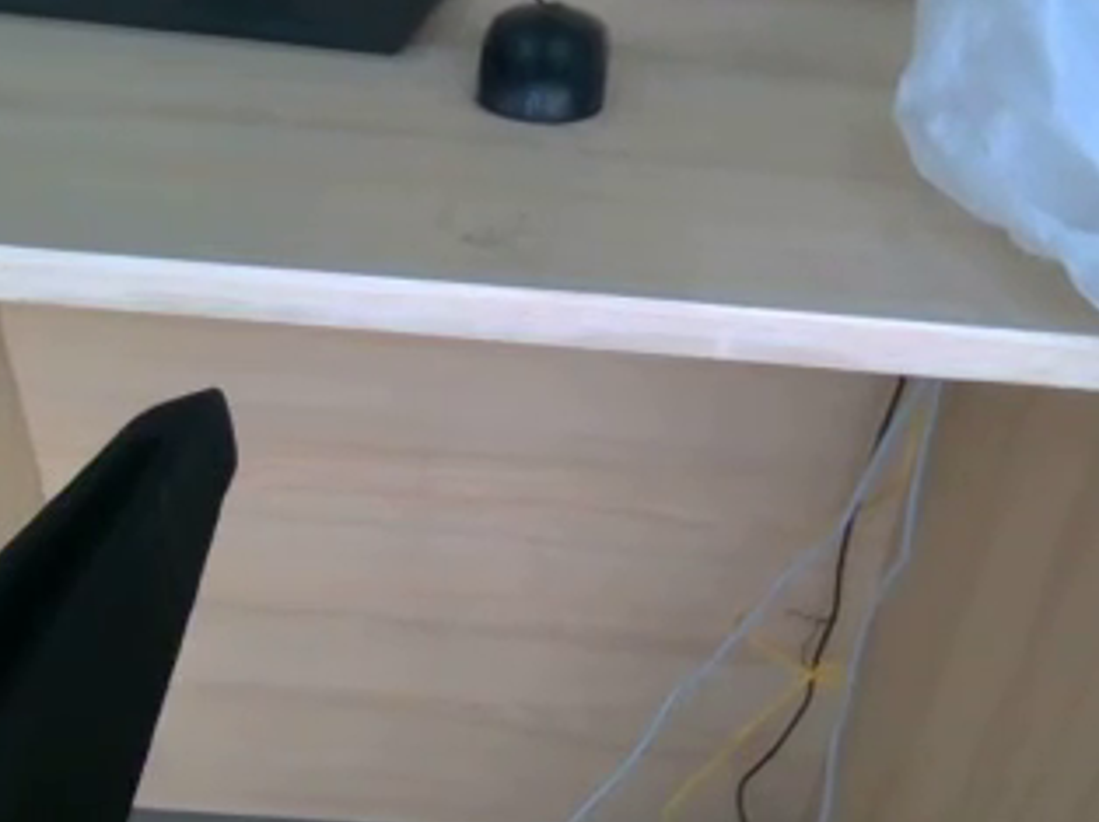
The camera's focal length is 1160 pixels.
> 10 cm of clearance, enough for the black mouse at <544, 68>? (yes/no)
yes
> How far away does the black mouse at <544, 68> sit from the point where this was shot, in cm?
44 cm, roughly.
